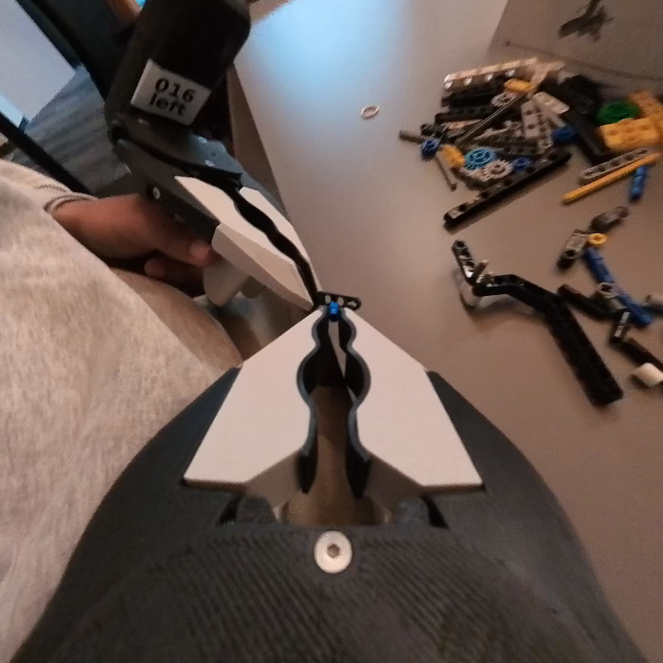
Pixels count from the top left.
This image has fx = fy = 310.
Q1. Camera distance of pixel x=489, y=20 in inches? Round it. Leave out the unit.
A1. 12

Q2. Find the distance between pixel x=199, y=352 and the camera. Use inches. Round it. Leave out the unit.
A2. 7

Q3. Compared with pixel x=434, y=189, is pixel x=102, y=297 closer to the camera?
A3. yes

Q4. closer to camera: pixel x=436, y=276 or pixel x=363, y=181?
A4. pixel x=436, y=276

Q5. Could you check if pixel x=424, y=214 is closer to the camera than 6 inches?
A5. no

Q6. Now find how far pixel x=436, y=276 is from pixel x=102, y=297. Use inches. Round it. Leave out the unit.
A6. 7

